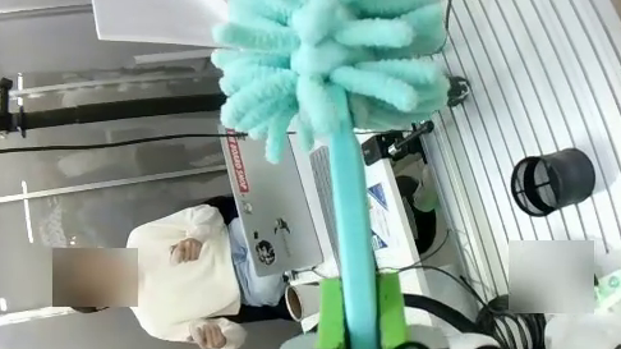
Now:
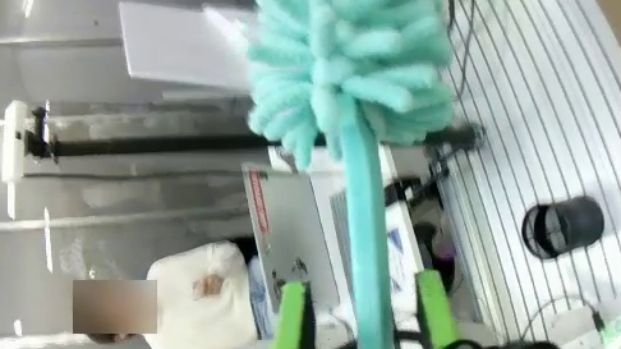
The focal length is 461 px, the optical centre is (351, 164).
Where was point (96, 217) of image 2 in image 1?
[73, 187]
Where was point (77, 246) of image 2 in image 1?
[56, 216]
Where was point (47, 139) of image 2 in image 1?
[13, 113]
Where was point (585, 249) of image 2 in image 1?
[576, 204]
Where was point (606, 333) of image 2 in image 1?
[599, 289]
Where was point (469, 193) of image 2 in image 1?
[453, 146]
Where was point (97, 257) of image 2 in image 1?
[77, 226]
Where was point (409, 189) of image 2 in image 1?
[392, 145]
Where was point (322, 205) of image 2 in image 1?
[302, 164]
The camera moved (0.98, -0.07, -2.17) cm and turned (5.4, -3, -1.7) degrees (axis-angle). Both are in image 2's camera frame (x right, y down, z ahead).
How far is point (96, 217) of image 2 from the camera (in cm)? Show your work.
In image 1: (73, 187)
Lens distortion: too large to triangulate
Estimated depth ≈ 229.9 cm
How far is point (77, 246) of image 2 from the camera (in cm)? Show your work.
In image 1: (56, 216)
Lens distortion: too large to triangulate
Estimated depth ≈ 219.6 cm
